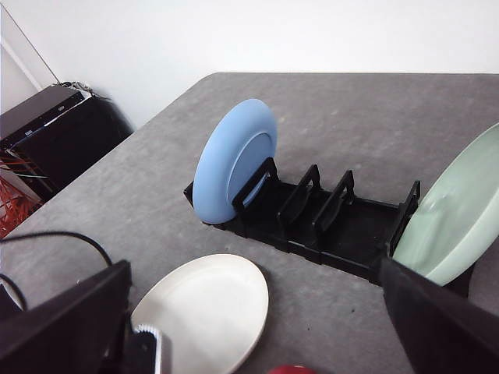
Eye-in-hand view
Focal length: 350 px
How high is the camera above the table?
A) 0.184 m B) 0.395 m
B
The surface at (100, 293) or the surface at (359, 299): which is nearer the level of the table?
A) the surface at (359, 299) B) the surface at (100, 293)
A
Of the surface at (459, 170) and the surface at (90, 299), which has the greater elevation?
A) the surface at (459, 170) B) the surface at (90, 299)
B
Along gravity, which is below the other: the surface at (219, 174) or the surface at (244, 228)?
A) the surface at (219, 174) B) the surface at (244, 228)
B
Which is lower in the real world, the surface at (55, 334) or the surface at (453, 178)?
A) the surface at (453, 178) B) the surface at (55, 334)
A
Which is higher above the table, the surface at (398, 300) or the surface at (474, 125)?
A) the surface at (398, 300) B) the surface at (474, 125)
A
